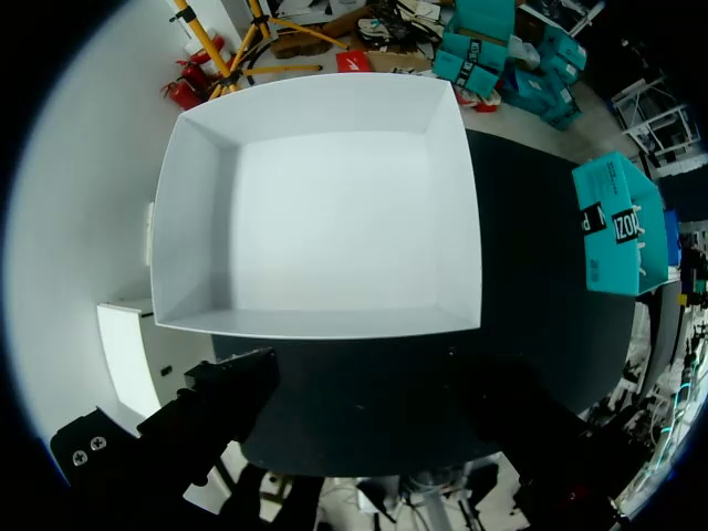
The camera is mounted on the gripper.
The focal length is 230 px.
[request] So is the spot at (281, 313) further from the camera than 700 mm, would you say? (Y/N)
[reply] N
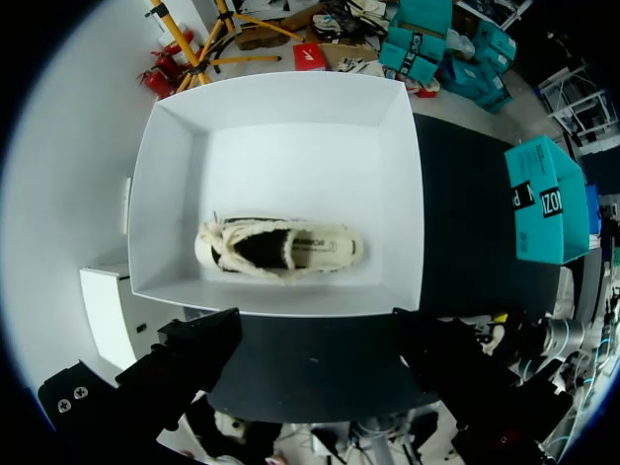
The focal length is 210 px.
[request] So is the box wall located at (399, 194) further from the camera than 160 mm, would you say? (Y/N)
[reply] Y
